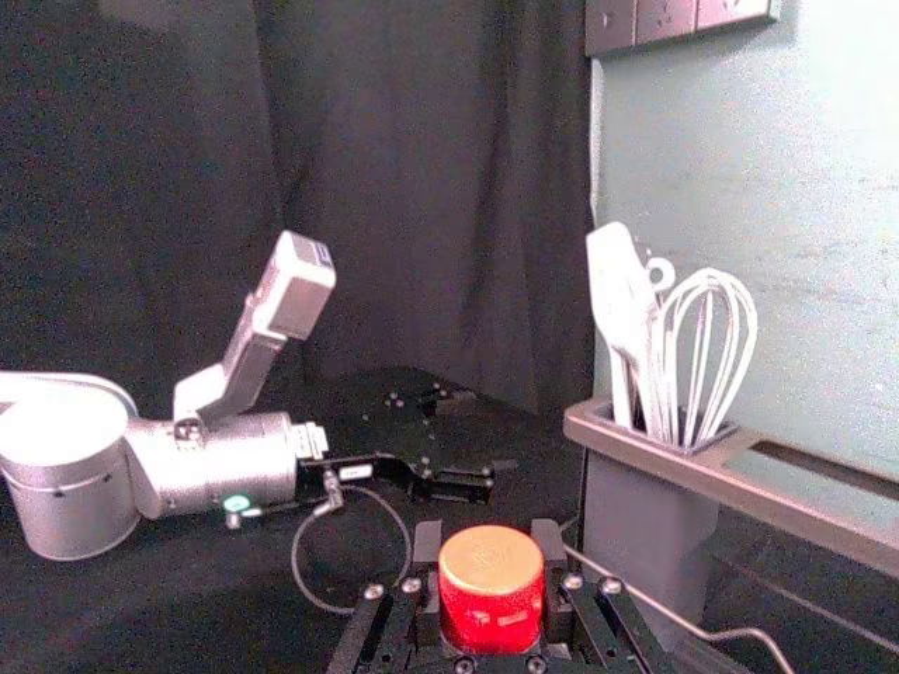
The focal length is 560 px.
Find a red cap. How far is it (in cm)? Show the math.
Location: (492, 565)
Opposite edges: (440, 589), (542, 589)
Span in pixels = 542 − 440 = 102 px
True span ≈ 2.4 cm
Distance = focal length × true span ÷ span in pixels = 560 × 2.4 ÷ 102 = 13.2 cm
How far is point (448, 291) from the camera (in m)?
0.88
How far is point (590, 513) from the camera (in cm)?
31.3
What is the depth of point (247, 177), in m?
0.70
